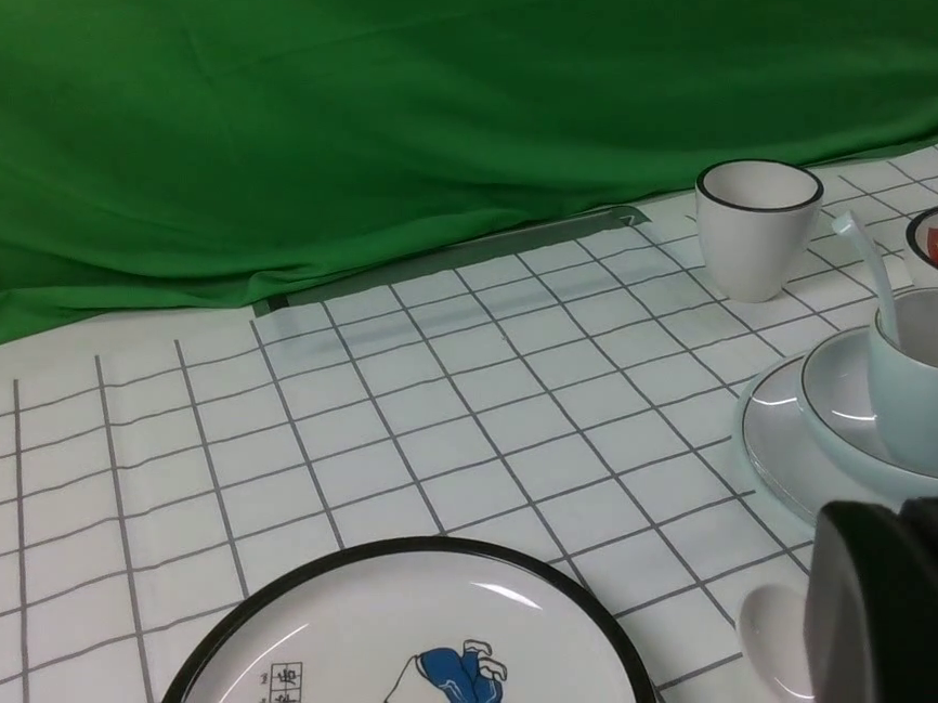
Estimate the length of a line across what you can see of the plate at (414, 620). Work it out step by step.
Physical size ≈ 16.2 cm
Opposite edges: (222, 620), (613, 620)
Apparent size = 613 - 222 = 391 px
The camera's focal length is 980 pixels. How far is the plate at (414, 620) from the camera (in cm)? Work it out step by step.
Distance from the camera = focal length * physical size / apparent size = 980 * 16.2 / 391 = 40.6 cm
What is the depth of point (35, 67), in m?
0.571
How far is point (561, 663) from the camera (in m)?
0.401
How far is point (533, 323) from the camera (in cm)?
62.7
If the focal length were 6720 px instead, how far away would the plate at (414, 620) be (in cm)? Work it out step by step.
Distance from the camera = focal length * physical size / apparent size = 6720 * 16.2 / 391 = 278.4 cm
